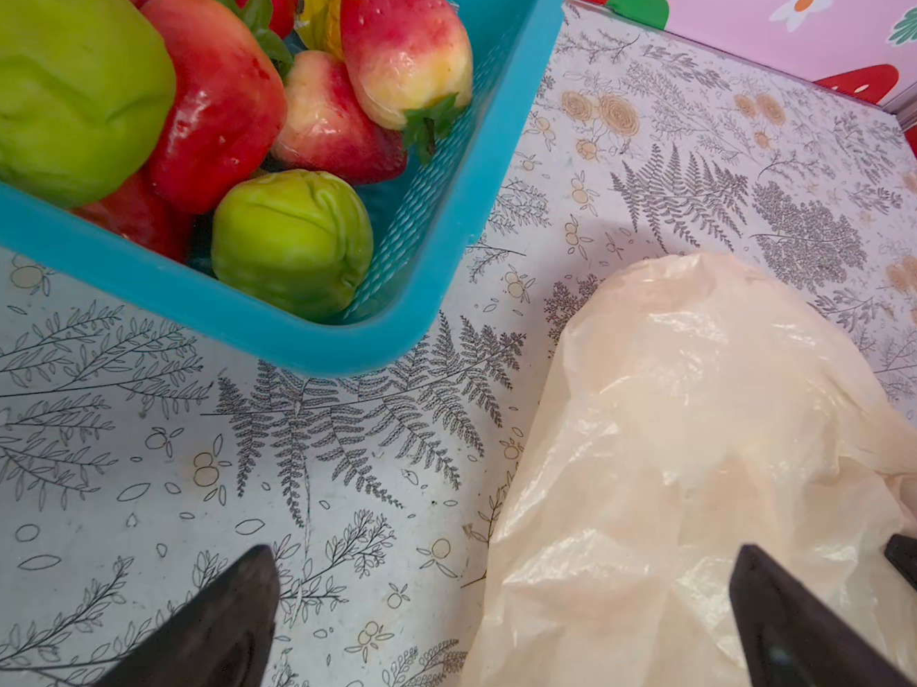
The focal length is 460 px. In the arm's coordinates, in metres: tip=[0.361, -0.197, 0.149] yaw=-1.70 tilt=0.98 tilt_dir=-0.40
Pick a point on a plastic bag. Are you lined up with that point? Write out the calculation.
Plastic bag: at (718, 432)
Where the gripper would land if lowered vertically: (388, 561)
Offset right in the picture ≈ 0.182 m
Offset up in the picture ≈ 0.061 m
Picture right, in the arm's axes = (cos(yaw), sin(yaw)) = (cos(-1.70), sin(-1.70)) = (-0.129, -0.992)
Picture up, in the arm's axes = (-sin(yaw), cos(yaw)) = (0.992, -0.129)
Move = offset right × picture right + offset up × picture up = 0.182 × (-0.129, -0.992) + 0.061 × (0.992, -0.129) = (0.037, -0.188) m
Goal = tip + move = (0.361, -0.197) + (0.037, -0.188) = (0.398, -0.385) m
Length of the move = √(0.037² + (-0.188)²) = 0.192 m
Lined up (within 0.02 m)? 0.192 ≥ 0.02, so no
